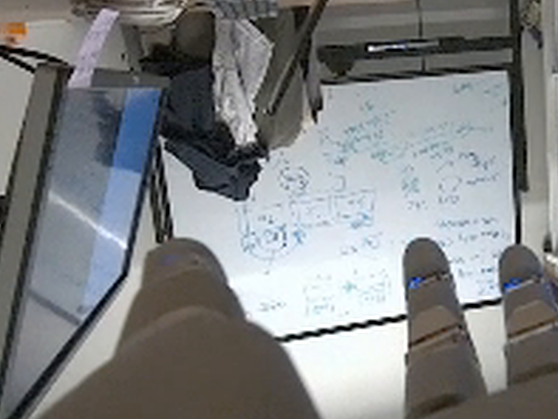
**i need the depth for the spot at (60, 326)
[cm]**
Roughly 84.5 centimeters from the viewpoint.

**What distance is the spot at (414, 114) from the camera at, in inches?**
The spot at (414, 114) sits about 80.1 inches away.

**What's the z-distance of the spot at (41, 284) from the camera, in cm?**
Approximately 71.1 centimeters.

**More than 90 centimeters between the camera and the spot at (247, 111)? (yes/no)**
Yes.

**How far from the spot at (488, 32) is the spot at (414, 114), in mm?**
Approximately 455 millimeters.

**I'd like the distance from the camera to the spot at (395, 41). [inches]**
Somewhere near 84.6 inches.

